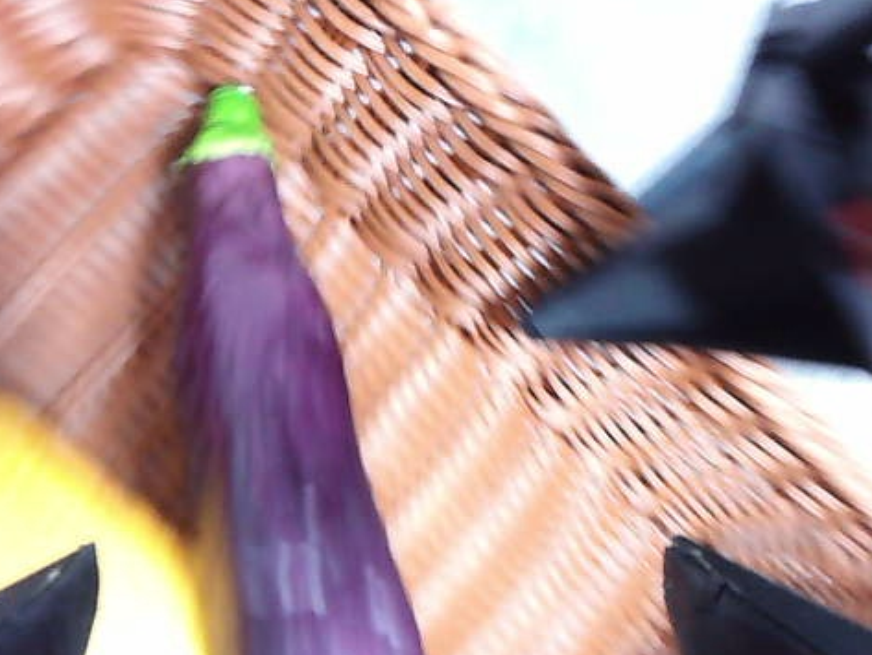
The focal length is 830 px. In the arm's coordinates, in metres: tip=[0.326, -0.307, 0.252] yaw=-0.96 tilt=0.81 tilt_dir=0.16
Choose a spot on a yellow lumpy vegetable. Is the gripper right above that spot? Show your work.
Yellow lumpy vegetable: pixel (4, 567)
Spot straight below the gripper: (281, 606)
Offset right in the picture ≈ -0.055 m
Offset up in the picture ≈ 0.008 m
Picture right, in the arm's axes = (cos(yaw), sin(yaw)) = (cos(-0.96), sin(-0.96)) = (0.574, -0.819)
Picture up, in the arm's axes = (-sin(yaw), cos(yaw)) = (0.819, 0.574)
Move = offset right × picture right + offset up × picture up = -0.055 × (0.574, -0.819) + 0.008 × (0.819, 0.574) = (-0.025, 0.050) m
New position = tip + move = (0.326, -0.307) + (-0.025, 0.050) = (0.301, -0.257) m
Distance to move = √((-0.025)² + 0.050²) = 0.056 m
Lined up (within 0.02 m)? 0.056 ≥ 0.02, so no
